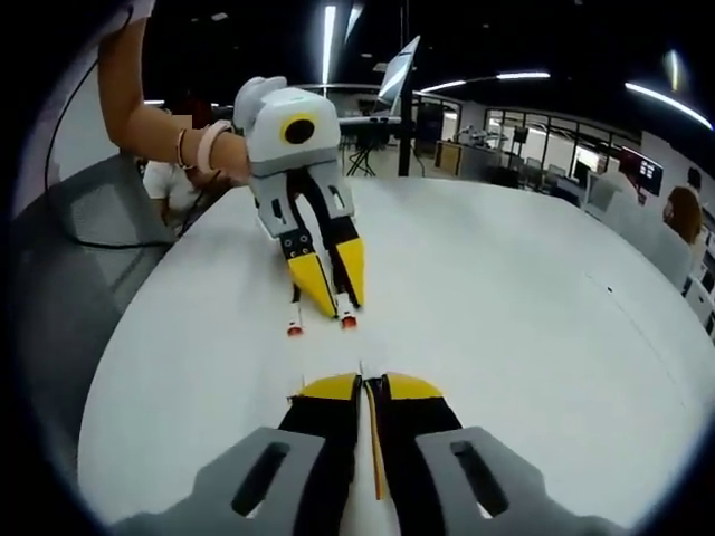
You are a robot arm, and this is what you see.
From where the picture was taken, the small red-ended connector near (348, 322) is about 16.3 centimetres away.
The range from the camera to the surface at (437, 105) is 448.9 centimetres.
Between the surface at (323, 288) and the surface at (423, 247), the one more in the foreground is the surface at (323, 288).
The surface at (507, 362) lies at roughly 13.3 centimetres from the camera.
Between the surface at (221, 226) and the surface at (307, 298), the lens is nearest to the surface at (307, 298).
